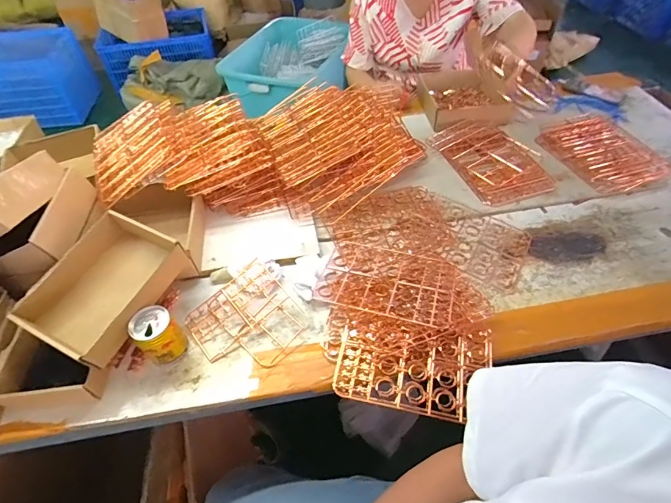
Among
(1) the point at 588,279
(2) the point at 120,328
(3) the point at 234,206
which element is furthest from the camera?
(3) the point at 234,206

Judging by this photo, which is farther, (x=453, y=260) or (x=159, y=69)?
(x=159, y=69)

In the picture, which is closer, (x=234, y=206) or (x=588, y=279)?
(x=588, y=279)

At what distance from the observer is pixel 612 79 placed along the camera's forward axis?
1.027 meters

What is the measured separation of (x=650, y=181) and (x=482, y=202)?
13.04 inches

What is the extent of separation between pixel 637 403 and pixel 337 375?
1.376 feet

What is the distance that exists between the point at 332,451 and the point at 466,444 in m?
0.810

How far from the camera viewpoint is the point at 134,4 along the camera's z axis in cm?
187.9

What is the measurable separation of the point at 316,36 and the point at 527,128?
1.318 m

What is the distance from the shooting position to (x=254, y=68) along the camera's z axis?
192.4 cm

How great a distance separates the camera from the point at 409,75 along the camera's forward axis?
117.2cm

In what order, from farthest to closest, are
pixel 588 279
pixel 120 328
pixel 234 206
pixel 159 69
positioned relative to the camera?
1. pixel 159 69
2. pixel 234 206
3. pixel 588 279
4. pixel 120 328

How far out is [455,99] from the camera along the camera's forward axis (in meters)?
1.064

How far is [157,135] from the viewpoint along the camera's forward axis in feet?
2.512

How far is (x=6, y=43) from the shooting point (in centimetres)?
197.8

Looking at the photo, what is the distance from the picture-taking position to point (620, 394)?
231 mm

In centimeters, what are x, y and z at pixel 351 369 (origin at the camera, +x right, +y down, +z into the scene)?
(2.5, 18.0, 59.2)

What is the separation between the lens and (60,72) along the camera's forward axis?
1.958 meters

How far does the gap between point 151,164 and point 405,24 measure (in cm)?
81.4

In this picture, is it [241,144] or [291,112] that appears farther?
[291,112]

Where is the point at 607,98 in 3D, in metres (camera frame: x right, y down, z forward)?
(0.701, -0.394, 1.005)

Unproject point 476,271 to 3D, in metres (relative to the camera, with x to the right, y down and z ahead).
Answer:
(0.257, 0.036, 0.713)

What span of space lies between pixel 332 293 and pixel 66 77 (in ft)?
6.982
